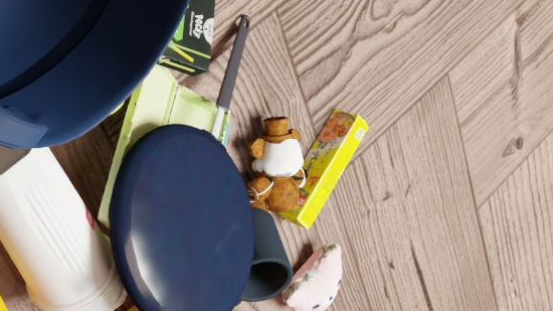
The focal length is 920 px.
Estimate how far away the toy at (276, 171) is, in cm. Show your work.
Opposite edges: (281, 116), (277, 214)
Physical size ~ 11.0 cm
Size in the image = sqrt((281 - 277)**2 + (214 - 116)**2) = 98 px
Depth = focal length * physical size / size in the image = 920 * 11.0 / 98 = 103.3 cm
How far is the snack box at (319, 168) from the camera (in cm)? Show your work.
Opposite edges: (354, 113), (290, 222)
Physical size ~ 15.0 cm
Size in the image = sqrt((354 - 290)**2 + (222 - 113)**2) = 126 px
Depth = focal length * physical size / size in the image = 920 * 15.0 / 126 = 109.5 cm
